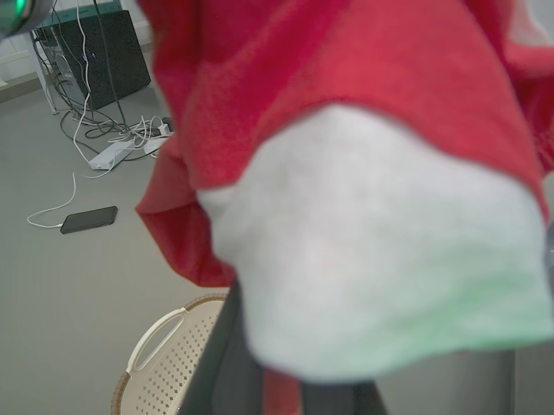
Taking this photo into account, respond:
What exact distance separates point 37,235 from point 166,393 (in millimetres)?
732

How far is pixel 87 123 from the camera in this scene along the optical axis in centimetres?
152.5

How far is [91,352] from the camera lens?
1.897 feet

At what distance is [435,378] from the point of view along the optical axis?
48.9 centimetres

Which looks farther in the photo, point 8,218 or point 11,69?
point 11,69

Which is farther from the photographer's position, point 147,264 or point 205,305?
point 147,264

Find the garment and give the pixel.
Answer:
(367, 242)

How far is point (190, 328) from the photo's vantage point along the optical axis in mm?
482

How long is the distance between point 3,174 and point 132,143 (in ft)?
1.815

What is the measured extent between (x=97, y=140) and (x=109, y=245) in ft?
2.552

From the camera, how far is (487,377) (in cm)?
48.1

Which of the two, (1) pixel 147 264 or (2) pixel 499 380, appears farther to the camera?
(1) pixel 147 264

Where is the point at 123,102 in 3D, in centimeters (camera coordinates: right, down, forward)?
(-97.1, -66.1, 177.4)

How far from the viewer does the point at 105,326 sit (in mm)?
621

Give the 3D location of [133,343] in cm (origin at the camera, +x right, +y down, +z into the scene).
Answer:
(-29.9, 28.3, 58.6)

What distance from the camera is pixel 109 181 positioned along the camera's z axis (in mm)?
1067

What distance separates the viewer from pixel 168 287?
68.5cm

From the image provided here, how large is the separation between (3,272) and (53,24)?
4.050 ft
